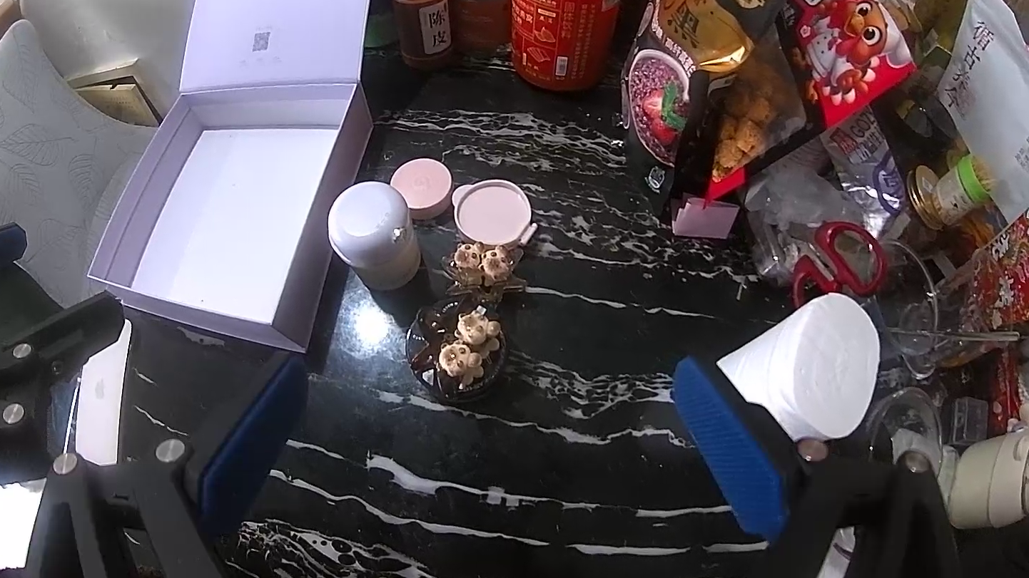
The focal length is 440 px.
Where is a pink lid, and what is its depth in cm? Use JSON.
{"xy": [494, 210], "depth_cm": 33.9}
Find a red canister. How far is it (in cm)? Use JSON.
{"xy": [569, 9], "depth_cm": 33.7}
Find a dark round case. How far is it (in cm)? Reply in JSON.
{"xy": [427, 352], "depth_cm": 24.5}
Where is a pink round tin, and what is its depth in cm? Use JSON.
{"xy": [421, 187], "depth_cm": 34.8}
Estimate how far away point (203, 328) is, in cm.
30.8
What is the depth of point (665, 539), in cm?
22.9
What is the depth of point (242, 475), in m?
0.065
